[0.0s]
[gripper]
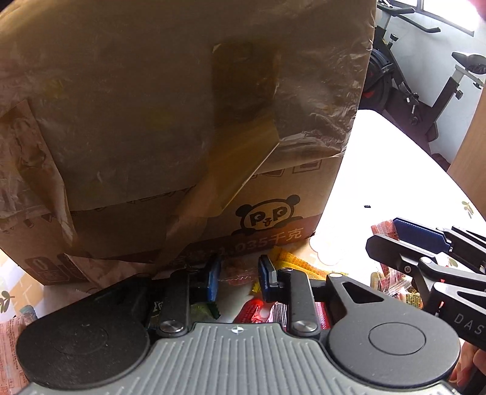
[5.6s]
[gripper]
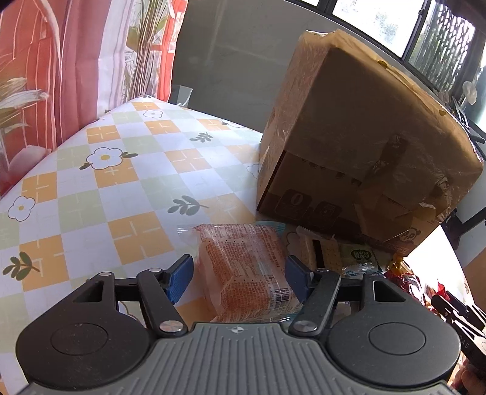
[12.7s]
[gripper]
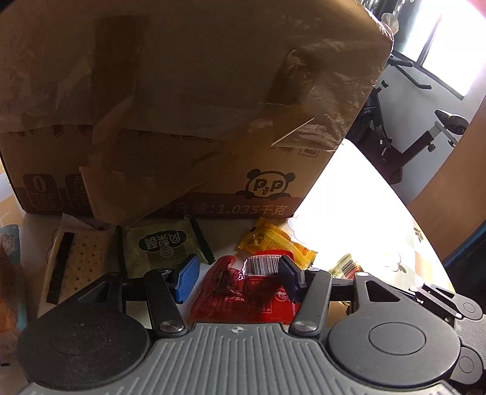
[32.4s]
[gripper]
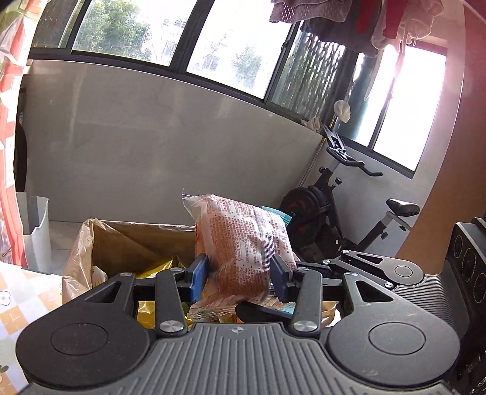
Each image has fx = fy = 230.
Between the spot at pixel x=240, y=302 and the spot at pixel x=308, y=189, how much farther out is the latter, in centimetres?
around 158.5 cm

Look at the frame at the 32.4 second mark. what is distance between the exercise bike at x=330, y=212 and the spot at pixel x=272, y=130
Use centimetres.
around 75.4 cm

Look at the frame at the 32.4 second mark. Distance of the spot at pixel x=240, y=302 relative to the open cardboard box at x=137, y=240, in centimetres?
around 22.7 cm

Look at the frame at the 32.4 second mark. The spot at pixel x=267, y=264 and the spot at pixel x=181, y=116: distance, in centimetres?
around 132.6 cm

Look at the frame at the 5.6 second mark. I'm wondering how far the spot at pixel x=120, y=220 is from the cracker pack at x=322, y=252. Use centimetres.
around 22.7 cm

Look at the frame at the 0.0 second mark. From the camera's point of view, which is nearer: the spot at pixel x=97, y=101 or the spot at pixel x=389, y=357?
the spot at pixel x=389, y=357

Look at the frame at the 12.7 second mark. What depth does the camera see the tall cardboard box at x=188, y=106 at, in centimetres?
around 12.6 cm

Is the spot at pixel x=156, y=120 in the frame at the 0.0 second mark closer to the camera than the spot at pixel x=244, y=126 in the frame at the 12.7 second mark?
yes

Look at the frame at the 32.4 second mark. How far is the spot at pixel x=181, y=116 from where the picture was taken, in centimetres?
around 128.2 cm

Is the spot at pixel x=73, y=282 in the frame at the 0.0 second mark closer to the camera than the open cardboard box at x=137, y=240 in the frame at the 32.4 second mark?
yes

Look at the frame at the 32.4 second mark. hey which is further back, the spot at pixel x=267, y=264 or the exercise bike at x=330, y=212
the exercise bike at x=330, y=212

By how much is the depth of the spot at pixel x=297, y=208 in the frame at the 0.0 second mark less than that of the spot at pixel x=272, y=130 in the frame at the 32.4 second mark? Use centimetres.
150.7 cm

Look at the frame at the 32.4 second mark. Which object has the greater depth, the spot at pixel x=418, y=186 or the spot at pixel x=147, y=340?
the spot at pixel x=418, y=186

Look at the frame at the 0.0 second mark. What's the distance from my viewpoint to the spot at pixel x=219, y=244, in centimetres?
around 15.5 cm

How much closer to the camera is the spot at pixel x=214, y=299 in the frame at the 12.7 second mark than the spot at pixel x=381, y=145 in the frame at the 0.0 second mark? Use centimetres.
15.0 cm

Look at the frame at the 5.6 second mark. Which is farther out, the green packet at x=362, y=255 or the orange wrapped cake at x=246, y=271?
the green packet

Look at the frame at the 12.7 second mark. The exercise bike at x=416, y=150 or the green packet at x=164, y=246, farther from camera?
the exercise bike

